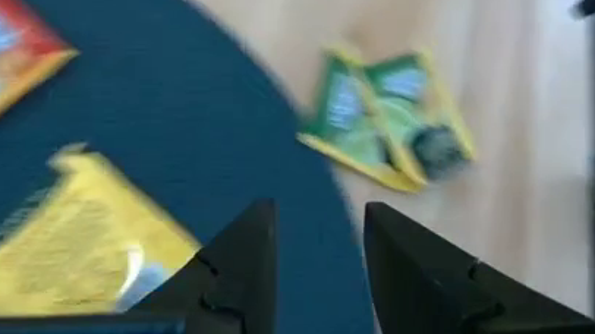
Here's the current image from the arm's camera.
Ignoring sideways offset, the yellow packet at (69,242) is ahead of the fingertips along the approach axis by 5.7 centimetres.
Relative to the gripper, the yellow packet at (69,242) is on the left.
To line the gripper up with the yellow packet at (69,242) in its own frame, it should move 9.1 centimetres to the left and 4.2 centimetres down.
